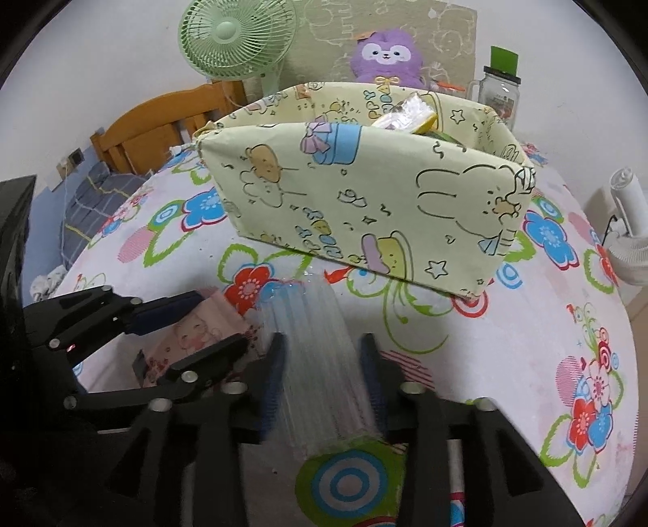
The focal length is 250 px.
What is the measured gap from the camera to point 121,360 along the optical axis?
0.140 meters

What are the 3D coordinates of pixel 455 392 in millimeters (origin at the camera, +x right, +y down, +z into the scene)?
(73, 63, 113)

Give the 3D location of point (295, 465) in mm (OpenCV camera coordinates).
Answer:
(-14, 95, 99)

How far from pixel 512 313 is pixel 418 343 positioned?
0.076 m

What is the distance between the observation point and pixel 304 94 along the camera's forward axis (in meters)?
0.201

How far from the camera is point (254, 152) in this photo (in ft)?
0.375

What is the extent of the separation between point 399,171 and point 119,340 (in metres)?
0.229

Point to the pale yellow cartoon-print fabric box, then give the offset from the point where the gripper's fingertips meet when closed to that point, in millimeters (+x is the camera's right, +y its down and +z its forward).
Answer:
[365,195], offset (19, -76, -16)

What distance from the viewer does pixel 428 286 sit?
14.8cm

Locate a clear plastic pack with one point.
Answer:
(308,316)

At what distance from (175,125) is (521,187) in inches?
35.59

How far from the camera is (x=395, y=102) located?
0.596 ft

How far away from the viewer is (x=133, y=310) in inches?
4.54

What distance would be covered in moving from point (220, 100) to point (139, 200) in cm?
40.6

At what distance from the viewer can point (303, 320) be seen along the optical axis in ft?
0.495

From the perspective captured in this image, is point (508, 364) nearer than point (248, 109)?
Yes

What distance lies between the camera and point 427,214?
0.107 meters

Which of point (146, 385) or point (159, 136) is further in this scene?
point (159, 136)

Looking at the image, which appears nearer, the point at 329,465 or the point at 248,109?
the point at 329,465
